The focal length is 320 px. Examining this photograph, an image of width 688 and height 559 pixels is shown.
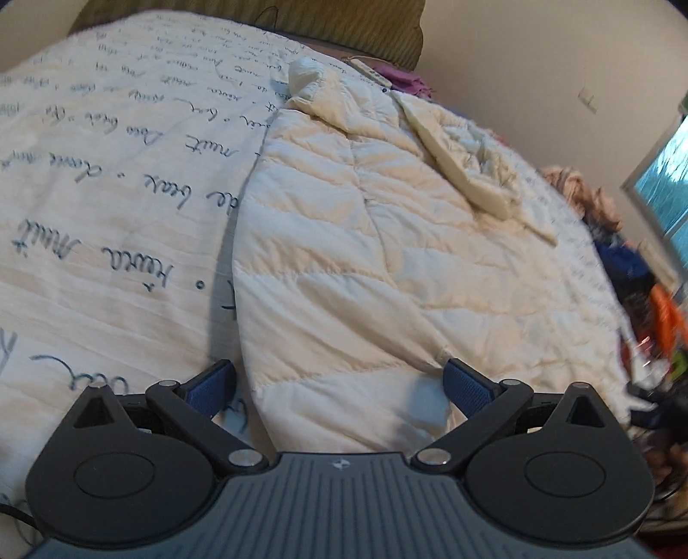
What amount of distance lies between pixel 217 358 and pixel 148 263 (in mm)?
64

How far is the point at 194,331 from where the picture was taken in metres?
0.142

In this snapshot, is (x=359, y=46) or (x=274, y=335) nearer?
(x=274, y=335)

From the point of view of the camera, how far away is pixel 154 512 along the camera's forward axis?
1.55 inches

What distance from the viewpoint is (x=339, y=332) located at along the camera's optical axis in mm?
158

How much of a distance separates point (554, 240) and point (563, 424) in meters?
0.552

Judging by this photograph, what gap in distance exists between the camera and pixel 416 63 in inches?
73.06

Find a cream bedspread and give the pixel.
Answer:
(108,194)

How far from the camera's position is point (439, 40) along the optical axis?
67.21 inches

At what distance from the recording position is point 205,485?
0.049m

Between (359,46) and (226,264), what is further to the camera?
(359,46)

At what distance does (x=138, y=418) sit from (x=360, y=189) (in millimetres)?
253

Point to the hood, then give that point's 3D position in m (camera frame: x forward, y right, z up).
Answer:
(305, 78), at (0.347, -0.044, 0.265)

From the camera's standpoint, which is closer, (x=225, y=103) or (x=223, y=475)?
(x=223, y=475)

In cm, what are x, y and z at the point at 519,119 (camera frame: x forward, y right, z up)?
(171.0, 119.9, 112.0)

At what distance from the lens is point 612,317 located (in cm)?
52.9

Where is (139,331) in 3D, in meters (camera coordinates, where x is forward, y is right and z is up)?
(0.127, -0.093, -0.021)

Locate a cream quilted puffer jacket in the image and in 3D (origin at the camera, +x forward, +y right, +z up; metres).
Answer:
[344, 258], at (0.193, 0.002, 0.016)

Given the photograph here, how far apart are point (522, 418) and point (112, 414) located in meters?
0.117

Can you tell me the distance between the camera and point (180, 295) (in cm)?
14.9
